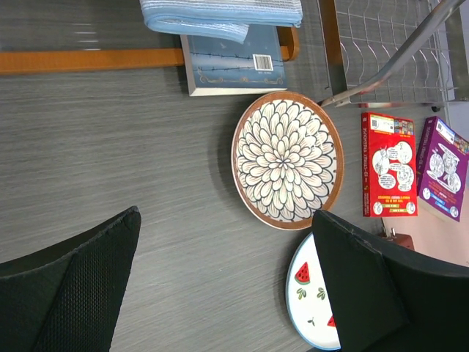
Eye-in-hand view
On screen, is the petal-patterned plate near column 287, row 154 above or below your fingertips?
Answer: Above.
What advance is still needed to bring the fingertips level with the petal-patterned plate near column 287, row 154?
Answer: Roughly 23.6 centimetres.
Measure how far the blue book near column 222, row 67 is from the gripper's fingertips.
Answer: Roughly 27.5 centimetres.
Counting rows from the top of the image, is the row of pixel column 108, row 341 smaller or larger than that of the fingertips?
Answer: Larger.
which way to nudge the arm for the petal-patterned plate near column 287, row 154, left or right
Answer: Right.
